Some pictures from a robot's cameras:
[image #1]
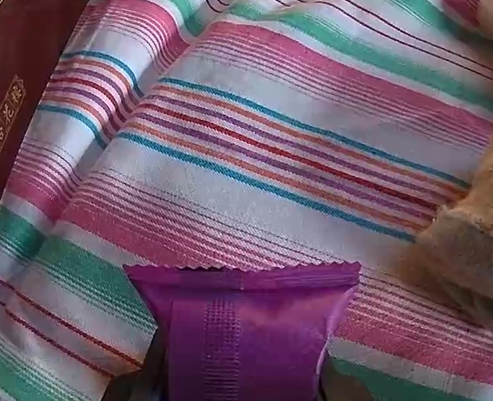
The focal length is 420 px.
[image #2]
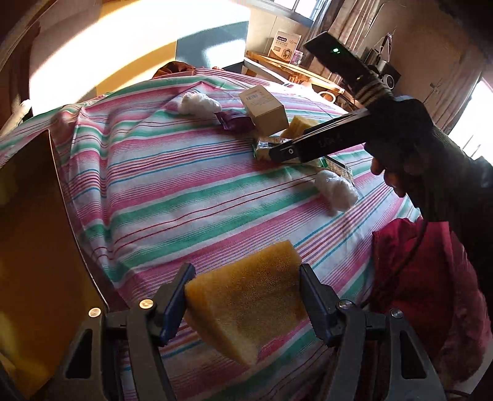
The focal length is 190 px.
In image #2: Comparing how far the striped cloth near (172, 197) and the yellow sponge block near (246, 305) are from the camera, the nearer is the yellow sponge block.
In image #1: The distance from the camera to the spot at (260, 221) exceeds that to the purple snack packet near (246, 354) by 2.2 inches.
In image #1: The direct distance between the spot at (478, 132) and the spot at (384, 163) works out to 2.1 inches.
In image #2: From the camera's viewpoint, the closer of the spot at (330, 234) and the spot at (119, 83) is the spot at (330, 234).
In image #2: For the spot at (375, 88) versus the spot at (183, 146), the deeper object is the spot at (183, 146).
